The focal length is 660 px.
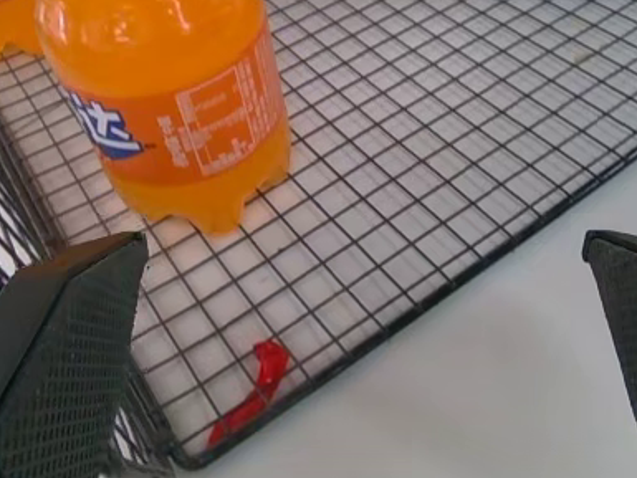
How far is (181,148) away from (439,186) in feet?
0.287

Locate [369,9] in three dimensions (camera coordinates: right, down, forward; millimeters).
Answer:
(22, -100, 278)

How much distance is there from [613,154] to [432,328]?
0.088m

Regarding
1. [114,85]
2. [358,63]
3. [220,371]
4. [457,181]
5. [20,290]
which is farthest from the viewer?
[358,63]

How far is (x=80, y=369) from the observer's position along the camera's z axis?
3.13 inches

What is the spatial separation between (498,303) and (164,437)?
3.95 inches

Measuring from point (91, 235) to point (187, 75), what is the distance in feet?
0.279

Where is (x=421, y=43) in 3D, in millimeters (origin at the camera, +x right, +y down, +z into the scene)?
(41, -79, 260)

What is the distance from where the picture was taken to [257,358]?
0.192 metres

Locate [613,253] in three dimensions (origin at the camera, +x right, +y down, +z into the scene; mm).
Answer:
(44, 2, 98)

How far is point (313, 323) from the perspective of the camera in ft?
0.646

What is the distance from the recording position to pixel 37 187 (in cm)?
23.6

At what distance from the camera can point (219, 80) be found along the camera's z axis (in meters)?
0.167

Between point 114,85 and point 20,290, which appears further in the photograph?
point 114,85

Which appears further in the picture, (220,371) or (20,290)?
(220,371)

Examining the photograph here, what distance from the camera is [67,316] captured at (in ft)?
0.249

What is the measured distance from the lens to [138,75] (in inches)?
6.22

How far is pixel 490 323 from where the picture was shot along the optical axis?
188 mm

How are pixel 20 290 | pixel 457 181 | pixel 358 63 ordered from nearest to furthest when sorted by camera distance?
1. pixel 20 290
2. pixel 457 181
3. pixel 358 63

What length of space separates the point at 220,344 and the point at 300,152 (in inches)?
3.03

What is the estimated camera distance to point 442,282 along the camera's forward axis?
0.198 metres

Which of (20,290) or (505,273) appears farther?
(505,273)

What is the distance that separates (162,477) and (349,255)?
0.277 feet
